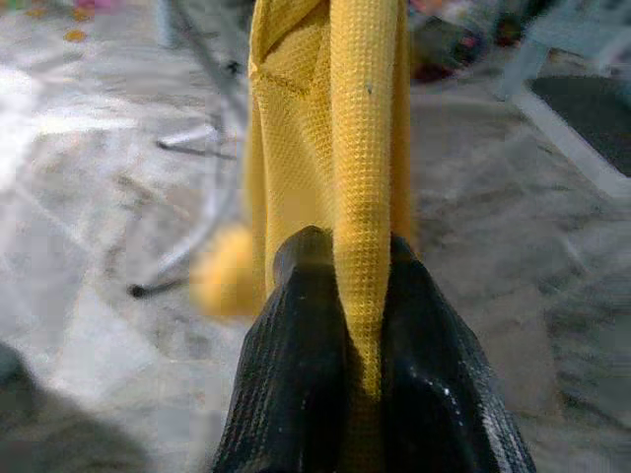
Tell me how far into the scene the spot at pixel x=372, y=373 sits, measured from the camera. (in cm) ~6.0cm.
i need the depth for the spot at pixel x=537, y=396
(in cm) ~81.6cm.
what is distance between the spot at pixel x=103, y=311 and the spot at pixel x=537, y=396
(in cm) ~93.0cm.
